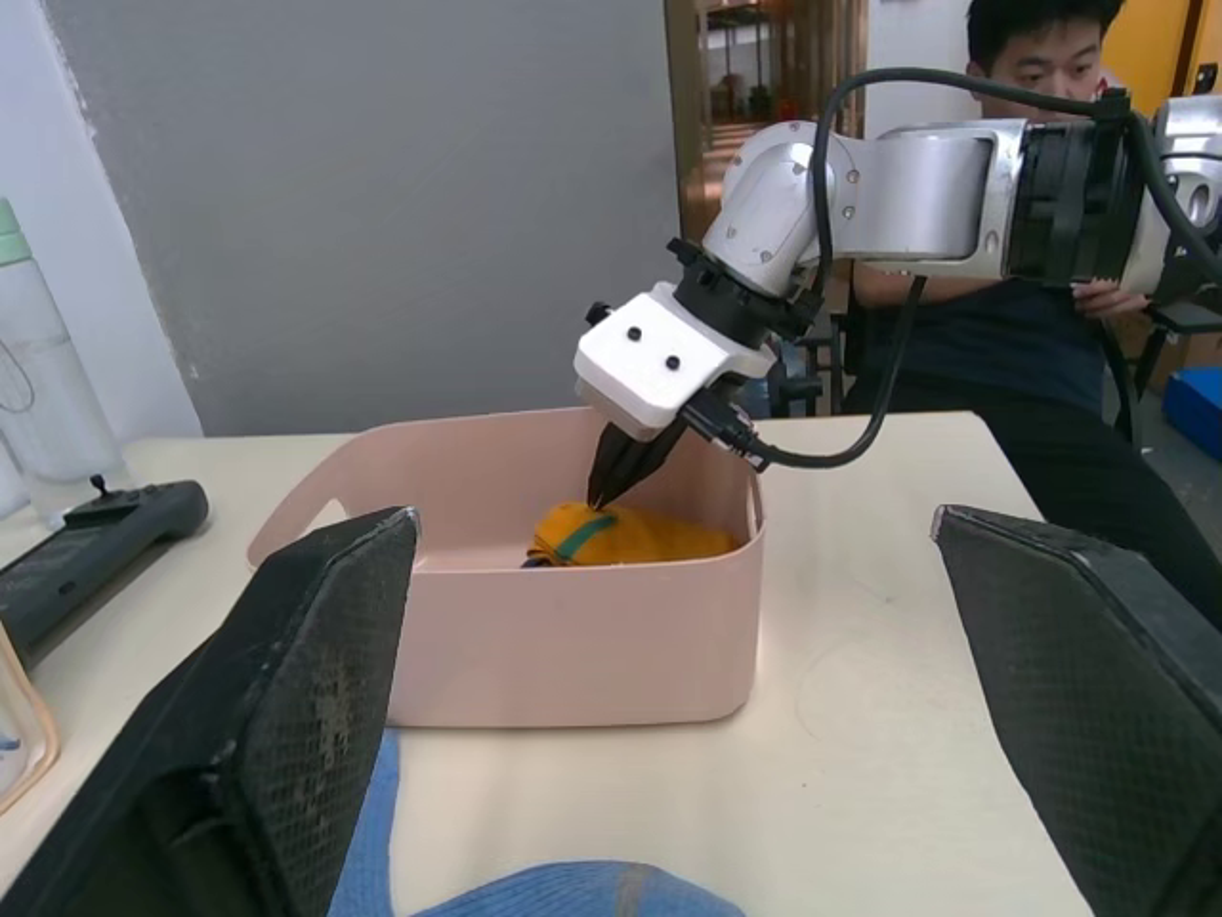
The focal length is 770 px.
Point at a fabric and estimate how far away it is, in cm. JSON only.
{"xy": [579, 535], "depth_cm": 39.7}
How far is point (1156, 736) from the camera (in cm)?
6.1
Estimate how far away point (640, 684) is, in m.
0.33
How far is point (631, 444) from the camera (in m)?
0.38
